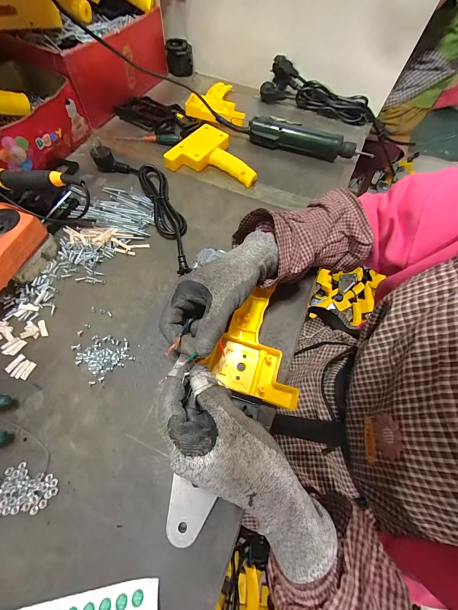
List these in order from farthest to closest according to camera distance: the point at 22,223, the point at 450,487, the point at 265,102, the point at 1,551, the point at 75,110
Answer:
1. the point at 265,102
2. the point at 75,110
3. the point at 22,223
4. the point at 1,551
5. the point at 450,487

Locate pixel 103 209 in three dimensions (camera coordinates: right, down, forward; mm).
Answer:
(-203, -155, 391)

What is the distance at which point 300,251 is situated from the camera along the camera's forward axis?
279 mm

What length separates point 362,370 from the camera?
299mm

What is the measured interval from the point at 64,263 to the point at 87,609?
36.6 centimetres

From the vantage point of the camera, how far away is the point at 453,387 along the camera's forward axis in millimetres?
191

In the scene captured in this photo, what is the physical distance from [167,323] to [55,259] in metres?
0.239

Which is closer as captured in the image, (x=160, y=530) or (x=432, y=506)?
(x=432, y=506)

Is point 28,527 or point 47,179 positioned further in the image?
point 47,179

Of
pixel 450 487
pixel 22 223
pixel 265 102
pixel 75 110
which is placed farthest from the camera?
pixel 265 102

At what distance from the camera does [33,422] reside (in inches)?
10.33

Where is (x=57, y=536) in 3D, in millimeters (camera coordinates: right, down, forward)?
(-158, 214, 222)

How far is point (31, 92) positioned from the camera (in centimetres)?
46.8

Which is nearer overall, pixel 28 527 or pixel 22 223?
pixel 28 527

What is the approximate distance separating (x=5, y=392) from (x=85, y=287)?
0.148 metres

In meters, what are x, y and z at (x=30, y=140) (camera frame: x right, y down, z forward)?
(-0.315, -0.260, 0.381)

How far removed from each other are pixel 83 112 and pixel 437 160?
2238mm

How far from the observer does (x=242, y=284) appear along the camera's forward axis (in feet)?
0.783

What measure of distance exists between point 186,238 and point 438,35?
104.3cm

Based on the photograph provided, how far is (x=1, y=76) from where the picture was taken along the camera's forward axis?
17.25 inches

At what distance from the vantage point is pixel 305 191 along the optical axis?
0.453 meters

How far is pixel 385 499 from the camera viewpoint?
252 mm

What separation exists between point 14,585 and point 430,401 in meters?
0.384
